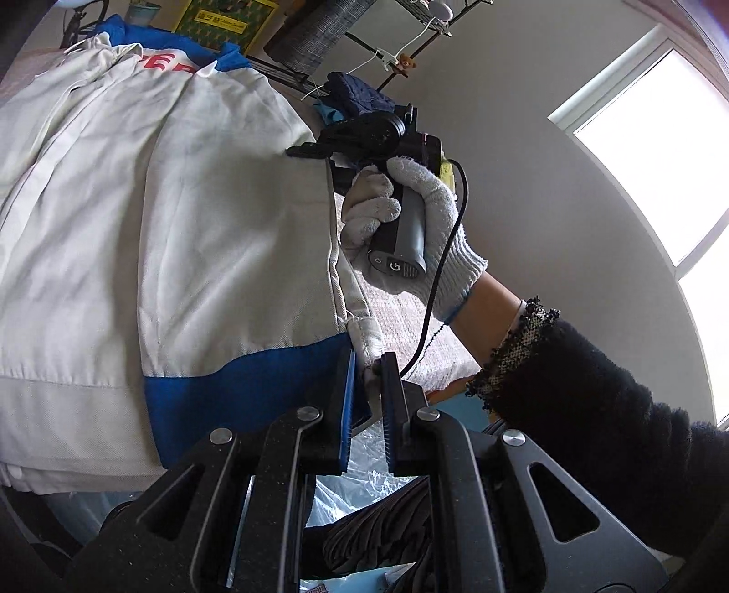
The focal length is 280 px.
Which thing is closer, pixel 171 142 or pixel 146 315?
pixel 146 315

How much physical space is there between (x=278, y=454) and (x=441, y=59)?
5.795 ft

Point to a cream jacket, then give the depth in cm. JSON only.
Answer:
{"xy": [160, 205], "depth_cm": 15.9}

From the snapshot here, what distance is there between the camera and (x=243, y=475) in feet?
0.201

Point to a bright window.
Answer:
(661, 151)

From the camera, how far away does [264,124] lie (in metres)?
0.290

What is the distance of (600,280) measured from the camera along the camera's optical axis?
0.767 meters

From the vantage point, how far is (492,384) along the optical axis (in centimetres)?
19.2

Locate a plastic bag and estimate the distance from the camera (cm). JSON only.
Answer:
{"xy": [365, 465], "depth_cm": 49.8}

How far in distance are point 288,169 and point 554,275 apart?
1.017 metres

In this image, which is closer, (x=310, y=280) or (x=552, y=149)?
(x=310, y=280)

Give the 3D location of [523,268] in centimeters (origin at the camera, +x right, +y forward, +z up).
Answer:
(61.4, 96.6, 7.9)

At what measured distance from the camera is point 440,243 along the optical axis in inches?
8.11

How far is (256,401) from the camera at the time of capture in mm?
129

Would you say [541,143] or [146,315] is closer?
[146,315]

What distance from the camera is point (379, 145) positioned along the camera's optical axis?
0.224 metres

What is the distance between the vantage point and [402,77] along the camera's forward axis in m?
1.300

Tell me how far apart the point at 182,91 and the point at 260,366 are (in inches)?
14.39

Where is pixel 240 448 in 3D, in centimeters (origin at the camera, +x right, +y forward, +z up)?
(-3.6, 6.5, -4.6)

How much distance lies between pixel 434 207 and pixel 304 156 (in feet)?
0.482
